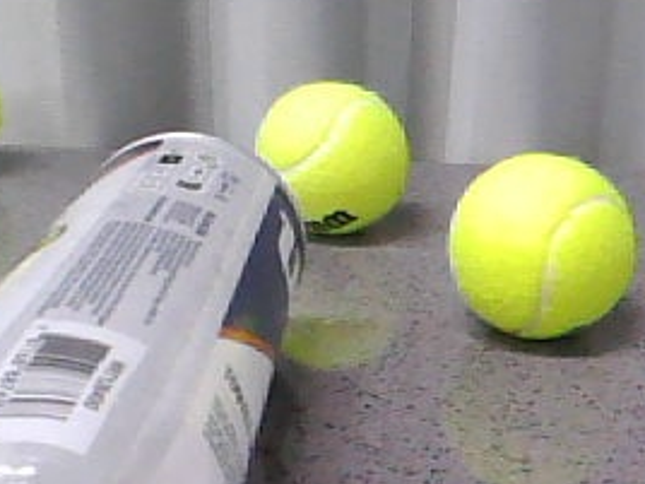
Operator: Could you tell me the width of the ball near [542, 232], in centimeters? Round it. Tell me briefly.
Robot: The breadth of the ball near [542, 232] is about 7 centimeters.
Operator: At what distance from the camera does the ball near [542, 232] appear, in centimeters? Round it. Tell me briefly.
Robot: The ball near [542, 232] sits 39 centimeters from the camera.
